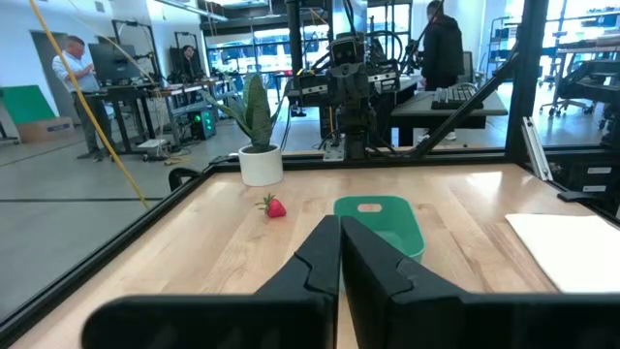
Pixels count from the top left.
In the gripper's forward direction, the gap from the tips to the strawberry near (274, 208) measures 39 centimetres.
To line the gripper up with the strawberry near (274, 208), it needs to move 8 centimetres to the left.
